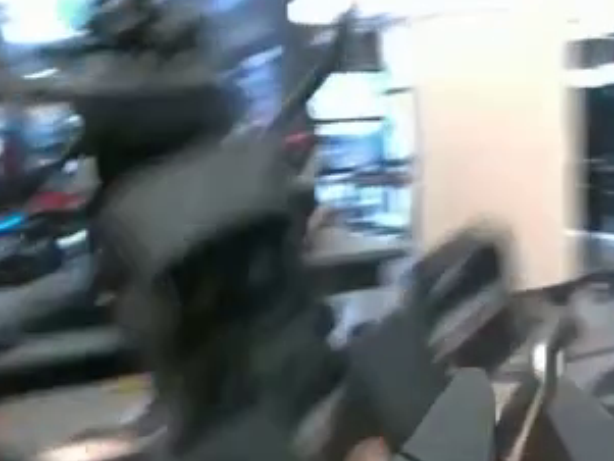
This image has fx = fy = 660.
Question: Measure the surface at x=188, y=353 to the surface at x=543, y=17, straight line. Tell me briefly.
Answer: Roughly 48.3 centimetres in a straight line.

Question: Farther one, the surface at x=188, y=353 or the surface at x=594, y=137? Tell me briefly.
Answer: the surface at x=594, y=137

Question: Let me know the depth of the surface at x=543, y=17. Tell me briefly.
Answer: Roughly 56.2 centimetres from the viewpoint.

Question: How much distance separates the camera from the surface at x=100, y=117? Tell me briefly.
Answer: Roughly 24.7 centimetres.

